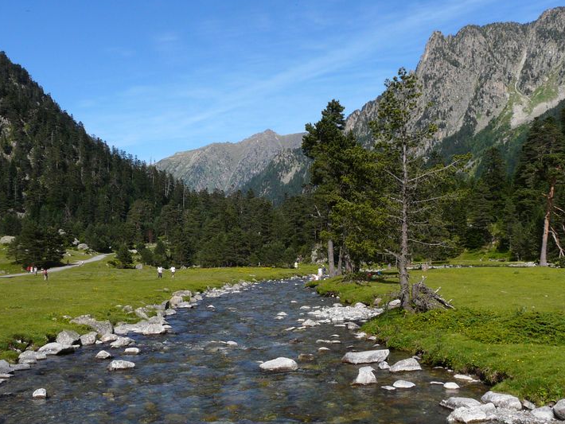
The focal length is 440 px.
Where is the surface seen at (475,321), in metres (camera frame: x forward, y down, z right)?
(26.73, 6.68, 11.66)

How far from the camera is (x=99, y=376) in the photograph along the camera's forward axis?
22.0 meters

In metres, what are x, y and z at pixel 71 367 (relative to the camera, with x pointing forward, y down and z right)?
(23.67, 8.66, -11.78)

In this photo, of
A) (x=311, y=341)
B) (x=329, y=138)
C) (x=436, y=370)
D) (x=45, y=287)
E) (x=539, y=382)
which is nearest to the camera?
(x=539, y=382)

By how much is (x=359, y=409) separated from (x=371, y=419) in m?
1.09

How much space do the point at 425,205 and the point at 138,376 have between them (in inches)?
907

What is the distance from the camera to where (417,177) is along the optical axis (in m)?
30.4

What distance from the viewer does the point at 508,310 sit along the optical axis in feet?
93.3

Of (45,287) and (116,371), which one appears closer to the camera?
(116,371)

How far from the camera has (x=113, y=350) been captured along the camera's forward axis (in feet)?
91.0

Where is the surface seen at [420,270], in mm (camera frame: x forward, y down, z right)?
(78995, 10623, 24648)

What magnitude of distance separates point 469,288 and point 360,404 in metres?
33.0

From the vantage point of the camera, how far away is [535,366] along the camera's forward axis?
1899cm

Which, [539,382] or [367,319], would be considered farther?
[367,319]

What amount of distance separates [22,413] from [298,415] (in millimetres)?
10939

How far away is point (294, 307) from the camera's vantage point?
46598 millimetres

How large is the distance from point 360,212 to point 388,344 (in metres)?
9.97

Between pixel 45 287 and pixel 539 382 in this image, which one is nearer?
pixel 539 382

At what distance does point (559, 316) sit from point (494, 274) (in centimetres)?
3794

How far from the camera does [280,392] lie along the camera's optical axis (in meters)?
19.6

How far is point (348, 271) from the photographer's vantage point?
61015 mm

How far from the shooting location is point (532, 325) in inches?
962

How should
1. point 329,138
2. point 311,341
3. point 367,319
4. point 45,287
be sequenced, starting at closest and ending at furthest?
point 311,341
point 367,319
point 45,287
point 329,138
